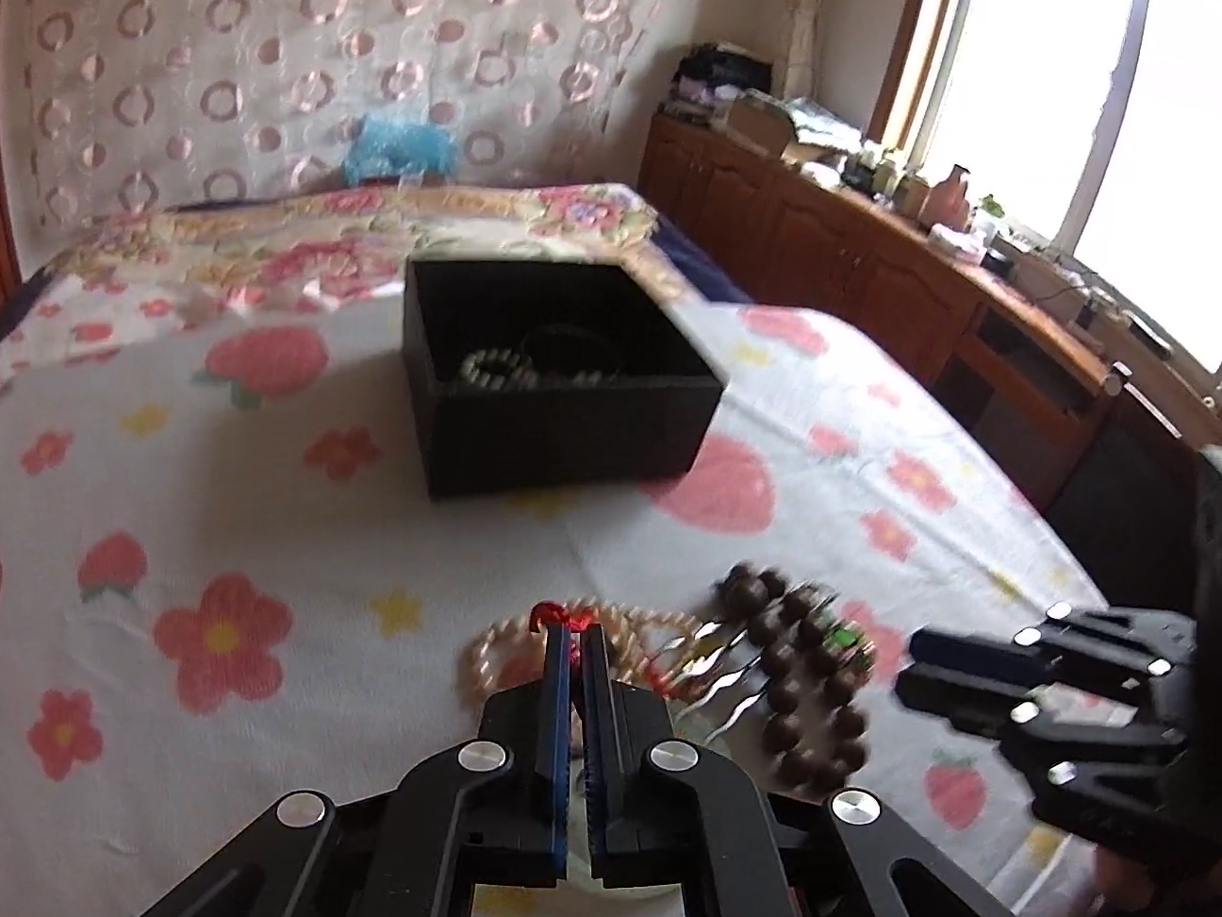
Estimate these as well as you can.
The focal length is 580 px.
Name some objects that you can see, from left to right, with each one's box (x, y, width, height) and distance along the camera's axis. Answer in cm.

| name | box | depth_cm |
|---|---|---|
| blue plastic bag | [342, 114, 113, 73] | 161.9 |
| black box | [403, 259, 321, 239] | 24.1 |
| beaded bracelet | [458, 348, 79, 42] | 29.8 |
| pearl necklace | [463, 597, 241, 106] | 20.7 |
| beaded bracelet | [519, 323, 104, 63] | 32.3 |
| wooden cabinet | [638, 124, 59, 101] | 192.2 |
| wooden cabinet | [678, 150, 94, 127] | 170.9 |
| wooden cabinet | [739, 176, 114, 141] | 148.6 |
| wooden cabinet | [844, 242, 134, 143] | 119.4 |
| pink bottle | [917, 165, 54, 67] | 121.5 |
| wooden cabinet | [929, 309, 184, 200] | 97.0 |

